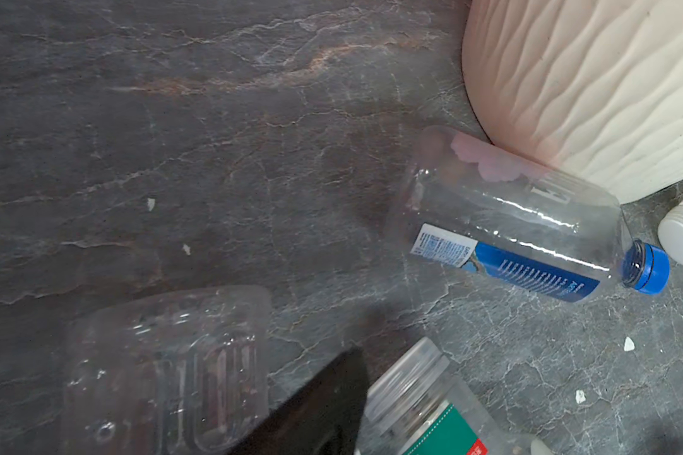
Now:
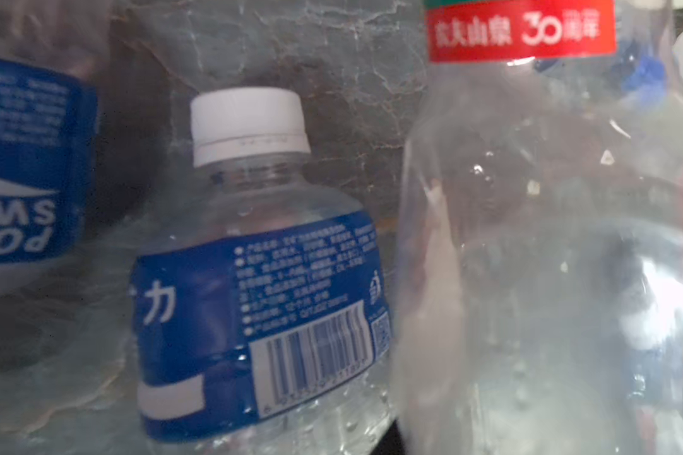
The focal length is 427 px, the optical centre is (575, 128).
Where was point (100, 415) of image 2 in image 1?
out of view
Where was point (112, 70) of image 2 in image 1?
hidden
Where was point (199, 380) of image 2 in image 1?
out of view
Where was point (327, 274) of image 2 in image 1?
out of view
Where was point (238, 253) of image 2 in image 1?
out of view
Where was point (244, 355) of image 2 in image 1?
out of view
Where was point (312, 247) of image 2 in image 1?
out of view
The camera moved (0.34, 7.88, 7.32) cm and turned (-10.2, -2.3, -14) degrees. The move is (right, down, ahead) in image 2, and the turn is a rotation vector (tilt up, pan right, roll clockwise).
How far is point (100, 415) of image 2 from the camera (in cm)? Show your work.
In image 1: out of view, so can't triangulate
Depth by eye ≈ 13.8 cm
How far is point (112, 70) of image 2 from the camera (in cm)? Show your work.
In image 1: hidden, so can't triangulate
Depth by eye ≈ 15.3 cm
